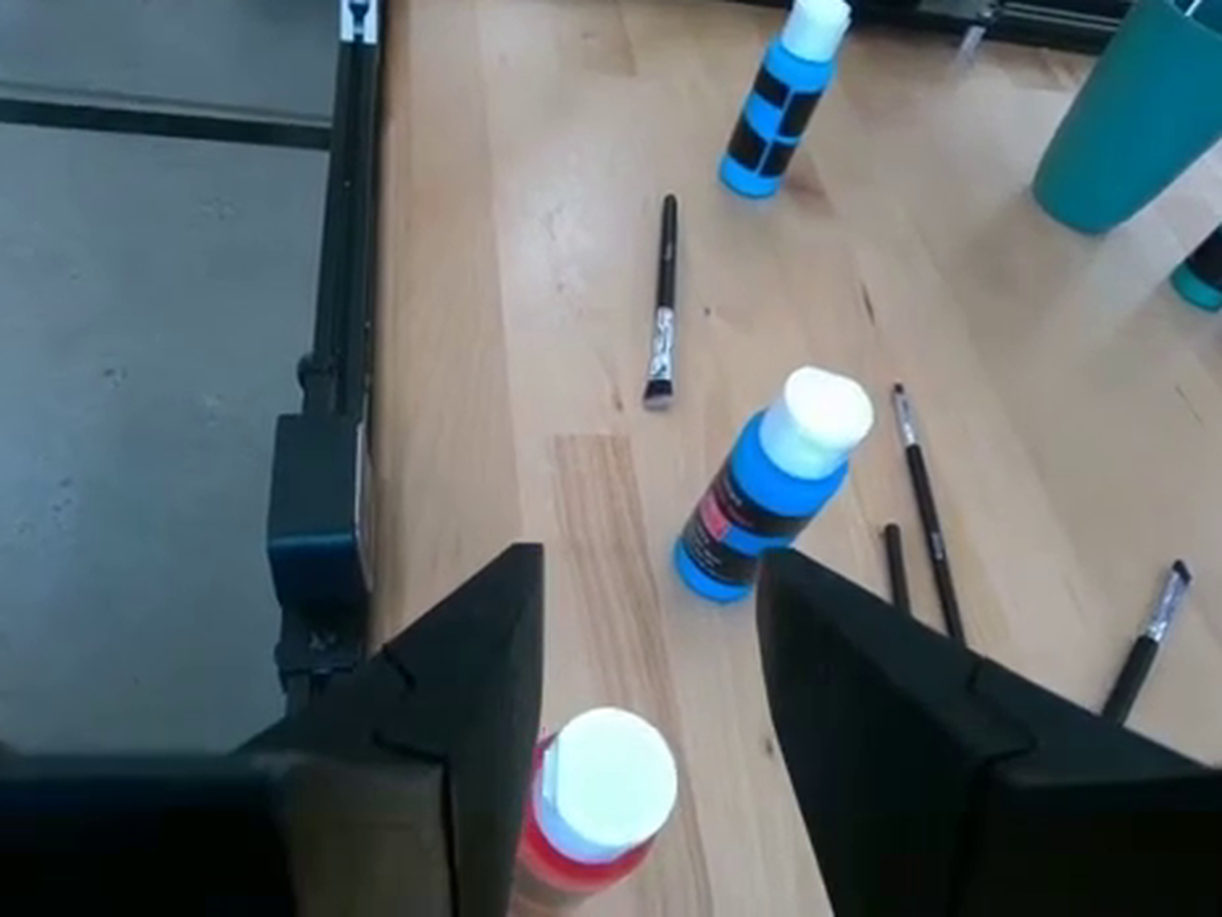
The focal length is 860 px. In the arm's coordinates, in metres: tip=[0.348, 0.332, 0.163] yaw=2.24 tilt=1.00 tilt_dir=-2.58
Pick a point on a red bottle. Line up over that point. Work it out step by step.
Red bottle: at (591, 791)
Where the gripper would land: (573, 756)
Offset right in the image: about 0.004 m
Offset up in the image: about -0.007 m
Image right, in the arm's axes = (cos(yaw), sin(yaw)) = (cos(2.24), sin(2.24)) = (-0.620, 0.784)
Image up, in the arm's axes = (-sin(yaw), cos(yaw)) = (-0.784, -0.620)
Move = offset right * image right + offset up * image up = 0.004 * (-0.620, 0.784) + (-0.007) * (-0.784, -0.620) = (0.003, 0.007) m
Target = tip + move = (0.348, 0.332) + (0.003, 0.007) = (0.351, 0.339) m
Length of the move = sqrt(0.003^2 + 0.007^2) = 0.008 m
Already lined up (within 0.02 m)? 0.008 < 0.02, so yes
